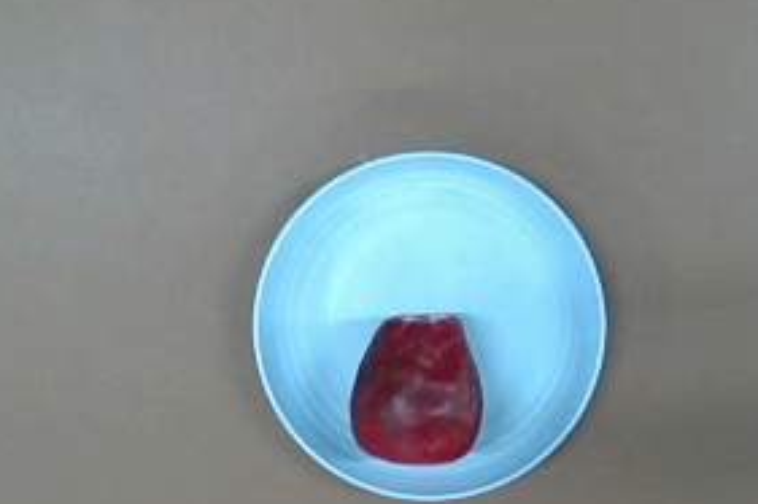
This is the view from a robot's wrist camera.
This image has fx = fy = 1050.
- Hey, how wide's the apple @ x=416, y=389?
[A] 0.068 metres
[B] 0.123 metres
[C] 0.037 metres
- A
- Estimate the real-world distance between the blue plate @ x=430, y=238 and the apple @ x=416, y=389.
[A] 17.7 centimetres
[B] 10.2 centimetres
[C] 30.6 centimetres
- B
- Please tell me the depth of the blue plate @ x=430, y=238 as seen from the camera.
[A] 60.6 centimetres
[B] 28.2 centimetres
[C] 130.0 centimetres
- A
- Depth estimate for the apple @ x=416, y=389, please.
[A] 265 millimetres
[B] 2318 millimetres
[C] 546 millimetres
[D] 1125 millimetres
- C
